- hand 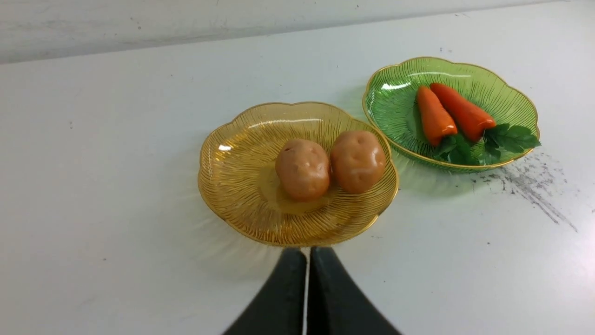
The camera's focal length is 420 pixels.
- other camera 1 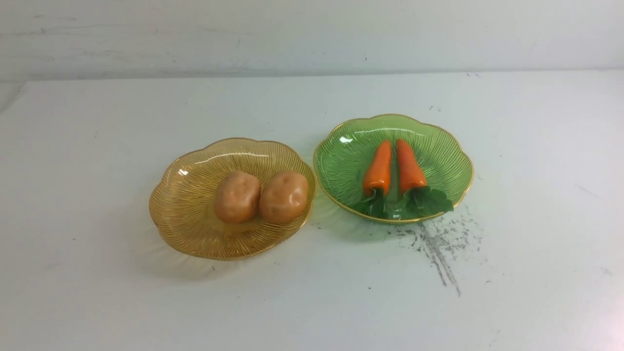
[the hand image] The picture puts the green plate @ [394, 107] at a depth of 25.7 inches.
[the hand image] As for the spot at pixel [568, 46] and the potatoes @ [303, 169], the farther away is the spot at pixel [568, 46].
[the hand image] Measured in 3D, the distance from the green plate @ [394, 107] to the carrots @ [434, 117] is 2.9 inches.
